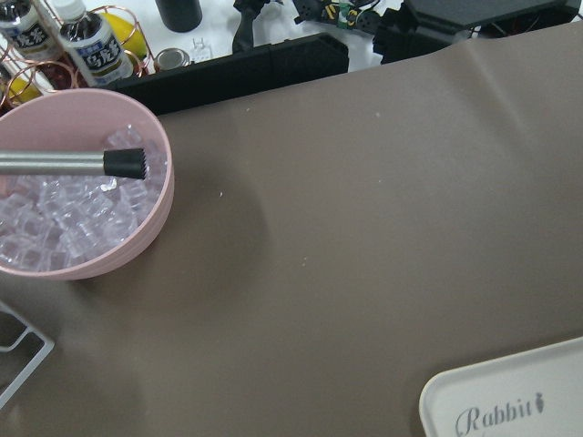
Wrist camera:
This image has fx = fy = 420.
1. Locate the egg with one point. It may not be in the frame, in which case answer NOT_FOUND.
NOT_FOUND
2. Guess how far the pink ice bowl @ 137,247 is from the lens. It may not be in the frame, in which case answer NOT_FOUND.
Its depth is about 39 centimeters.
